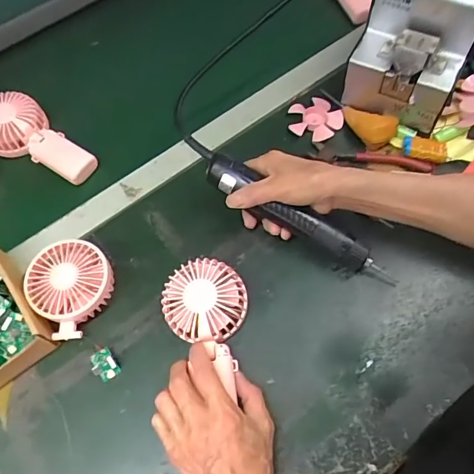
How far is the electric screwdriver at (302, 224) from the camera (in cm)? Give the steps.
Edges: (209, 159), (391, 284)
Actual size across the line of sight ≈ 24.6 cm
Size in the image = √((391 - 209)² + (284 - 159)²) = 221 px
Focal length ≈ 430 px
Distance = focal length · actual size / size in the image = 430 · 24.6 / 221 = 47.9 cm
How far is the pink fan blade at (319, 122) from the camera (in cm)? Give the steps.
Edges: (288, 113), (342, 113)
Actual size across the line of sight ≈ 7.4 cm
Size in the image = 342 - 288 = 54 px
Distance = focal length · actual size / size in the image = 430 · 7.4 / 54 = 58.9 cm
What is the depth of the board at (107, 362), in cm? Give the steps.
Edges: (95, 351), (112, 378)
Actual size across the line of sight ≈ 3.3 cm
Size in the image = √((112 - 95)² + (378 - 351)²) = 32 px
Distance = focal length · actual size / size in the image = 430 · 3.3 / 32 = 44.3 cm
